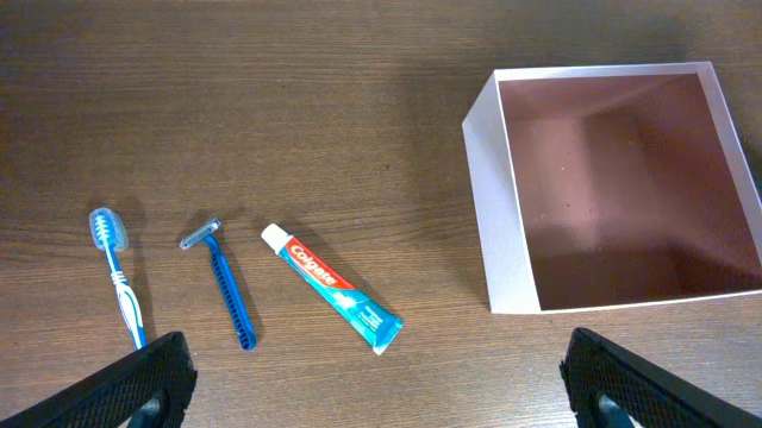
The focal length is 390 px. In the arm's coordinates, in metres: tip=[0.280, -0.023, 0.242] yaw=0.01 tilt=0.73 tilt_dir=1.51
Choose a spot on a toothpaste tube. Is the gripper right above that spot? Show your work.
Toothpaste tube: at (376, 325)
Where the gripper would land: (362, 331)
Error right in the picture: about 0.012 m
Error up in the picture: about 0.005 m
Picture right, in the arm's axes = (cos(yaw), sin(yaw)) = (cos(0.01), sin(0.01)) = (1.000, 0.010)
Picture up, in the arm's axes = (-sin(yaw), cos(yaw)) = (-0.010, 1.000)
Move = error right * picture right + error up * picture up = 0.012 * (1.000, 0.010) + 0.005 * (-0.010, 1.000) = (0.012, 0.005) m
Goal = tip + move = (0.280, -0.023) + (0.012, 0.005) = (0.292, -0.018) m
Distance to move = sqrt(0.012^2 + 0.005^2) = 0.013 m
Lined up (within 0.02 m)? 0.013 < 0.02, so yes
